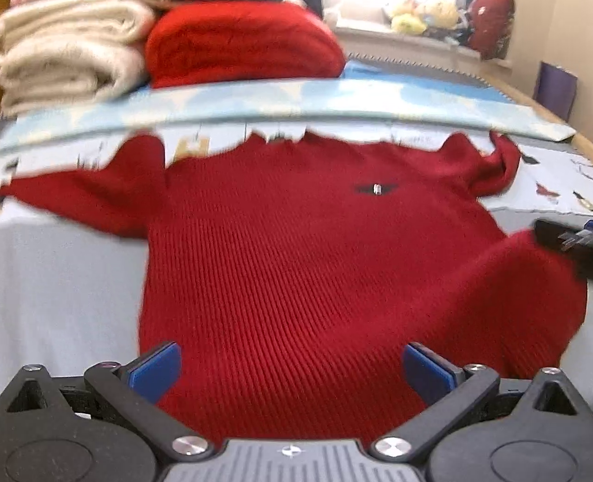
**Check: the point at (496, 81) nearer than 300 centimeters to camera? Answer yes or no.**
Yes.

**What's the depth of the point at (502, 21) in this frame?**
~115.1 centimeters.

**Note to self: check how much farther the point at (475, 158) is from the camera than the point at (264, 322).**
~24.0 centimeters.

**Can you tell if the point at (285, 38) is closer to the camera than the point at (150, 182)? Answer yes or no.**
No.

